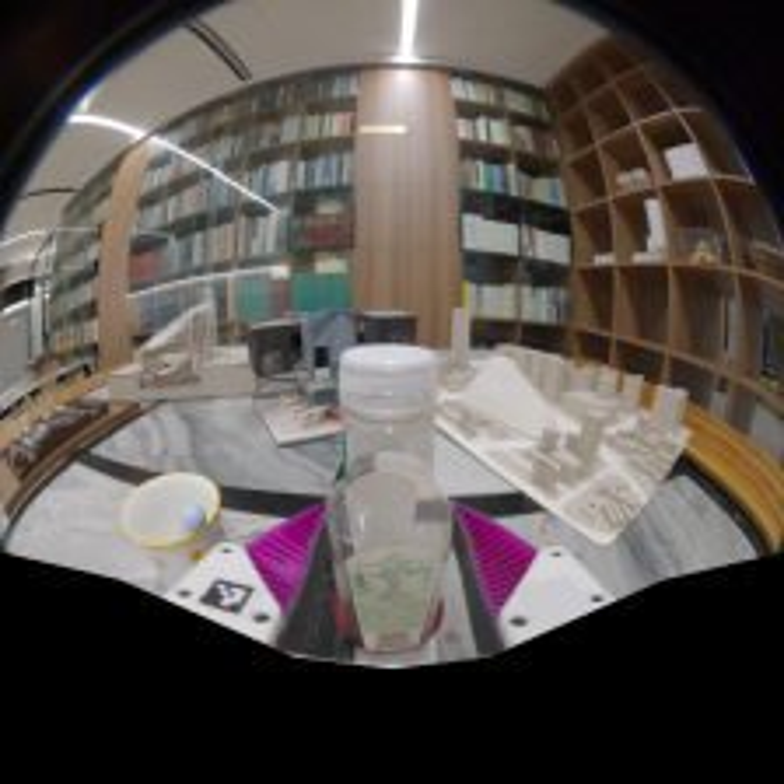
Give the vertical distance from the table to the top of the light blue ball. 11.1 cm
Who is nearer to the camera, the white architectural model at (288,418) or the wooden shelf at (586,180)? the white architectural model
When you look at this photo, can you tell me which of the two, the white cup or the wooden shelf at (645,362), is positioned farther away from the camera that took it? the wooden shelf
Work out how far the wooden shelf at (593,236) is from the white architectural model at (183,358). 273.4 cm
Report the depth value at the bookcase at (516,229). 190.1 cm
